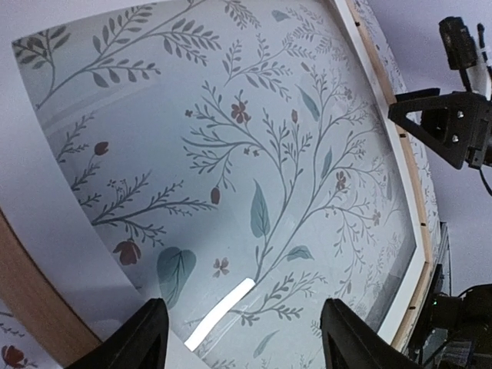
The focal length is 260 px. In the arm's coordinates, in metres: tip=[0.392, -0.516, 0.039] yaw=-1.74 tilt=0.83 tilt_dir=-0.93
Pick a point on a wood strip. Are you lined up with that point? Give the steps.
Wood strip: at (29, 296)
Where the gripper would land if lowered vertically: (200, 290)
Error right in the image ~ -0.081 m
Error up in the image ~ 0.005 m, ignoring height (the point only appears below the landing spot because of the viewpoint)
Image right, in the arm's axes = (cos(yaw), sin(yaw)) = (cos(-1.74), sin(-1.74)) = (-0.168, -0.986)
Image up, in the arm's axes = (-sin(yaw), cos(yaw)) = (0.986, -0.168)
Move = error right * image right + error up * image up = -0.081 * (-0.168, -0.986) + 0.005 * (0.986, -0.168) = (0.019, 0.079) m
New position = tip + move = (0.392, -0.516) + (0.019, 0.079) = (0.411, -0.437) m
Distance to move = sqrt(0.019**2 + 0.079**2) = 0.081 m
Lined up (within 0.02 m)? 0.081 >= 0.02, so no
